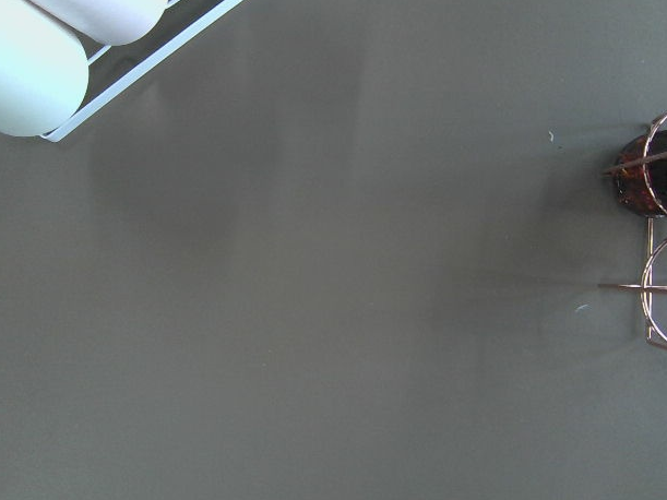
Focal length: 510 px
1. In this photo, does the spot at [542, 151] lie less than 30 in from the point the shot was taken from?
yes
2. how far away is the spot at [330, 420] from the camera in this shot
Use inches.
Looks like 15.4 in.
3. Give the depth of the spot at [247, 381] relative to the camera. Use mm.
Maybe 389 mm.
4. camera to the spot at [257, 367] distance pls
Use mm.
That's 389 mm.
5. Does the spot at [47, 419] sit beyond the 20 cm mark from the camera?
yes
